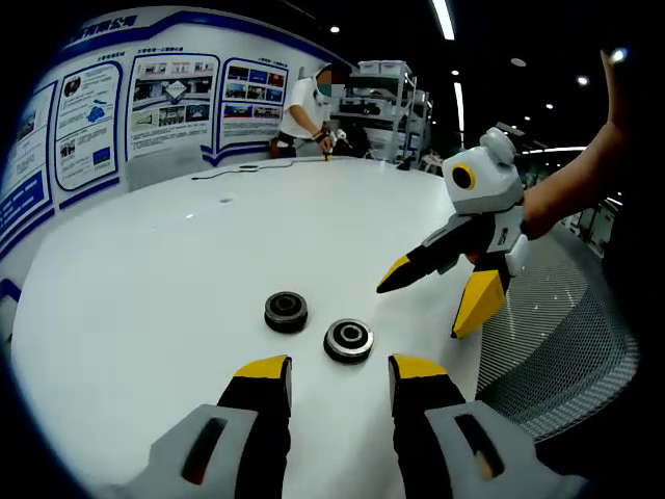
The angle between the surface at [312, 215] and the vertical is 90°.
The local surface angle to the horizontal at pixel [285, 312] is 7°.
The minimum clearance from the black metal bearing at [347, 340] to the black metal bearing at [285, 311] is 2.8 cm.
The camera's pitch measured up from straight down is 60°.
